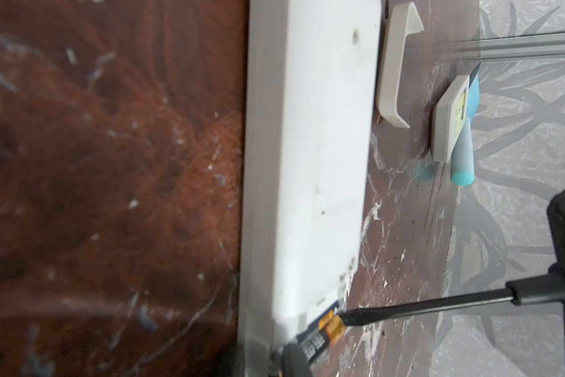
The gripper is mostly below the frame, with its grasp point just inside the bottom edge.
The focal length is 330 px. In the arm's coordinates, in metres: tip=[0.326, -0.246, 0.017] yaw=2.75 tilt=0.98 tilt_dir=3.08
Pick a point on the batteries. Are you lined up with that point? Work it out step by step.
Batteries: at (323, 335)
Going straight down, the gripper lands at: (260, 365)
Gap right in the picture ≈ 0.025 m
Gap up in the picture ≈ -0.002 m
Picture right, in the arm's axes = (cos(yaw), sin(yaw)) = (cos(2.75), sin(2.75)) = (-0.924, 0.382)
Picture up, in the arm's axes = (-sin(yaw), cos(yaw)) = (-0.382, -0.924)
Move = gap right × picture right + gap up × picture up = 0.025 × (-0.924, 0.382) + (-0.002) × (-0.382, -0.924) = (-0.022, 0.011) m
Target = tip + move = (0.326, -0.246) + (-0.022, 0.011) = (0.304, -0.235) m
Distance to move = √((-0.022)² + 0.011²) = 0.025 m
Lined up (within 0.02 m)? 0.025 ≥ 0.02, so no
